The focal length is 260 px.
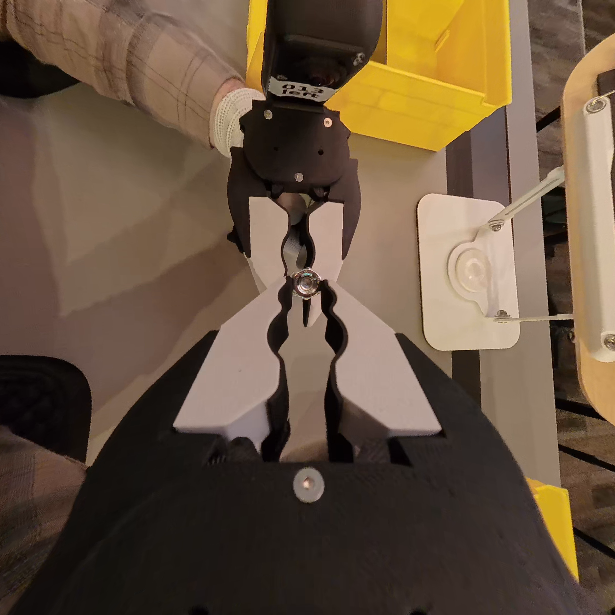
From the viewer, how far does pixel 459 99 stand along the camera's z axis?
291 millimetres

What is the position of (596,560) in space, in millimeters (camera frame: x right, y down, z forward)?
(2018, 1763, 1801)

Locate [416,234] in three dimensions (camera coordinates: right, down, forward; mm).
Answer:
(156, -104, 370)

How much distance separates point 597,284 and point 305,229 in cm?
22.9

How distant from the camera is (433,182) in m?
0.384

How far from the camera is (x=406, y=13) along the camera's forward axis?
1.222 ft

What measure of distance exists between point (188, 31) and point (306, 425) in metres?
0.384

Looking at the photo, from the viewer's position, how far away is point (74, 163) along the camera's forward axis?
27.6 cm

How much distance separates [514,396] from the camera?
384 mm

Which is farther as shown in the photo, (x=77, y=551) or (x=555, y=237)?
(x=555, y=237)

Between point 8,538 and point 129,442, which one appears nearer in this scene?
point 129,442

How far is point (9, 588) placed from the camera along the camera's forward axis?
128mm

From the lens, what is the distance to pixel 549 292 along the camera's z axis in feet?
6.096

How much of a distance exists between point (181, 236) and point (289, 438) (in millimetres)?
265

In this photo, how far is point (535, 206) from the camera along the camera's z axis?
0.428 m

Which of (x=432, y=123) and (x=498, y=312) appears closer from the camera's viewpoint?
(x=432, y=123)

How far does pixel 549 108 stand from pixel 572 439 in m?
2.534

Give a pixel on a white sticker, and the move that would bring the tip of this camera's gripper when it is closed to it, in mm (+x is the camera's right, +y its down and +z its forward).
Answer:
[301, 93], offset (-4, -115, 4)
